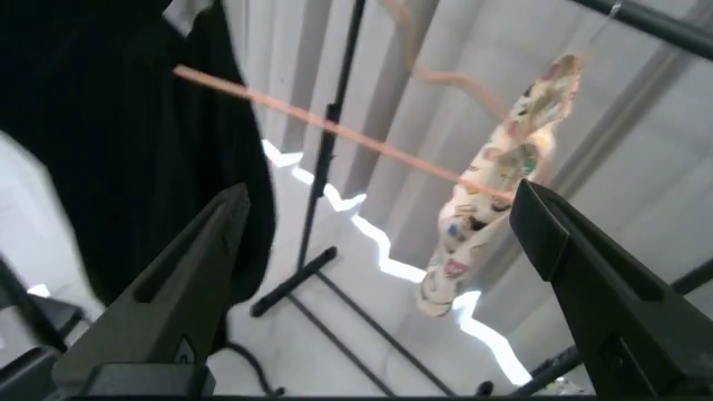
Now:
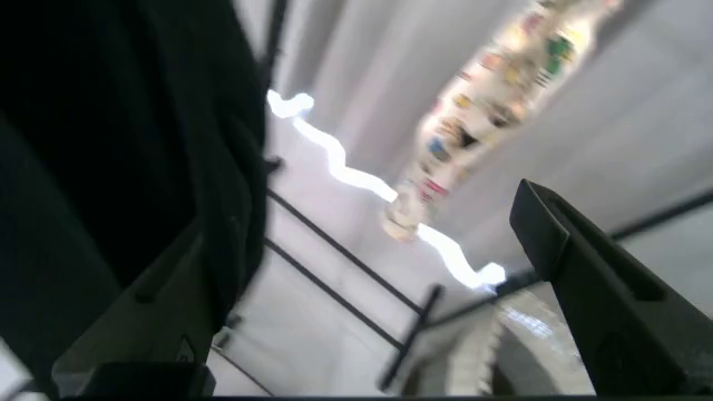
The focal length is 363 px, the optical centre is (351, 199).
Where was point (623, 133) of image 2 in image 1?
[653, 220]
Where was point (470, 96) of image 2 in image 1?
[477, 185]
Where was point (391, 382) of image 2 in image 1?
out of view
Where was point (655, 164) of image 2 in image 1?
[697, 251]
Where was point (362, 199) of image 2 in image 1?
[409, 289]
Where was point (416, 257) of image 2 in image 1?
[463, 351]
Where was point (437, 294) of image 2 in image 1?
[487, 392]
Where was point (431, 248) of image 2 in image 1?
[484, 346]
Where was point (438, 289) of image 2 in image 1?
[488, 387]
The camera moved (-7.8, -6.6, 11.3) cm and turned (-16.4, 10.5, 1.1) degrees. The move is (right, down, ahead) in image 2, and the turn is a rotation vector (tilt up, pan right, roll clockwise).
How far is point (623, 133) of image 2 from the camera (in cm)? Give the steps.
Match in image 1: (653, 220)
Lens distortion: too large to triangulate
Depth by eye ≈ 82.8 cm
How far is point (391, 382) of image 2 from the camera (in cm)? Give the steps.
Match in image 1: out of view, so can't triangulate
Depth by eye ≈ 107.3 cm
